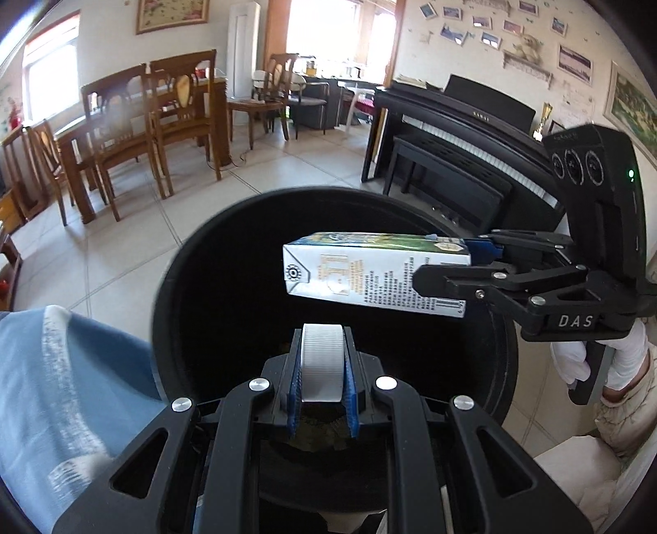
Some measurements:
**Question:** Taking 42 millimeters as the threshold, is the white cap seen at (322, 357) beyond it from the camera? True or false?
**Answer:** true

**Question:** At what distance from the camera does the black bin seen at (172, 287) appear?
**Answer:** The depth at the black bin seen at (172, 287) is 136 millimeters.

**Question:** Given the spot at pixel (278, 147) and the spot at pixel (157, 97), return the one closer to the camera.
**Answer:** The nearer to the camera, of the spot at pixel (278, 147) and the spot at pixel (157, 97), is the spot at pixel (157, 97).

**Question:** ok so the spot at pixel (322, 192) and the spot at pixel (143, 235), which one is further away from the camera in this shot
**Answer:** Of the spot at pixel (322, 192) and the spot at pixel (143, 235), the camera is farther from the spot at pixel (143, 235).

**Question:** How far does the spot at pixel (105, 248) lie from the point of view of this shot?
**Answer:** The range from the camera to the spot at pixel (105, 248) is 1118 millimeters.

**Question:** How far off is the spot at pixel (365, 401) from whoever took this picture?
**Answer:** Relative to the camera, the spot at pixel (365, 401) sits at a depth of 74 millimeters.

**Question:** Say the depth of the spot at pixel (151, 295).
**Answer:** Measured from the camera, the spot at pixel (151, 295) is 975 millimeters away.

